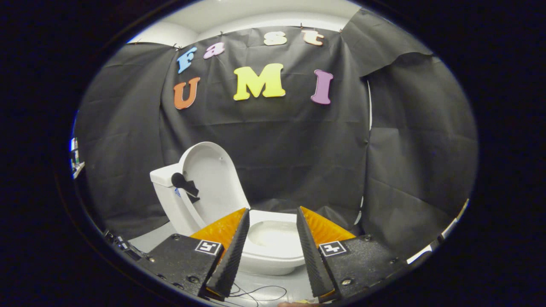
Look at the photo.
How far are the toilet bowl at (273,238) and the spot at (340,140) from each other (centimetres)? Number only.
87.7
Range to the spot at (172,203) (centimetres)? Number only.
32.3
For the toilet bowl at (273,238) and the spot at (293,102), which is farther from the camera?
spot at (293,102)
From the camera, how far is the spot at (200,200) (centimetres)? Number only.
44.1
How far apart are the spot at (200,200) and the spot at (172,203) in real space, point to point (centimetres)? Number only.
13.1
please estimate depth for the spot at (272,56)
(in centimetres) Number only.
83.0
